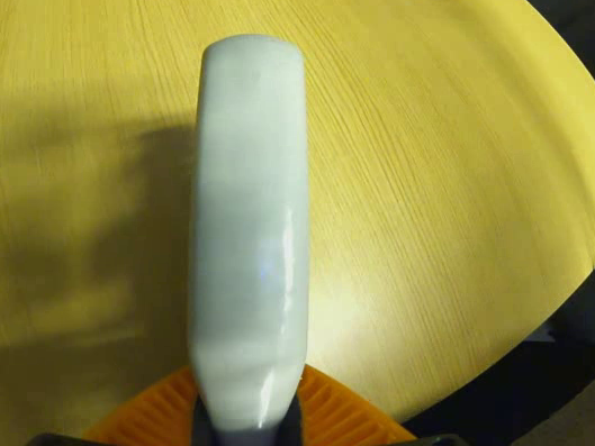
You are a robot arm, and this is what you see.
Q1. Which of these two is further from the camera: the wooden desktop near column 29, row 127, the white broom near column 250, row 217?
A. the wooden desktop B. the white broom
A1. A

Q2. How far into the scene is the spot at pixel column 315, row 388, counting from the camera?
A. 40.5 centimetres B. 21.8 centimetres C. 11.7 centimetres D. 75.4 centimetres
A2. C

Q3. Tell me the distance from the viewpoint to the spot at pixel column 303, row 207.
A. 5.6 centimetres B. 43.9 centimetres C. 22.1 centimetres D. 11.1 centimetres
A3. D

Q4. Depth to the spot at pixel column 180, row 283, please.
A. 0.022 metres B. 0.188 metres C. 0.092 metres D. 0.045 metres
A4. B

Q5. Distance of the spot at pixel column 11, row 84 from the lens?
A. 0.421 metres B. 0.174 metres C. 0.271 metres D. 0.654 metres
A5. B

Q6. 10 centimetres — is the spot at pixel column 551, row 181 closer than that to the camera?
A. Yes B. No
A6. B

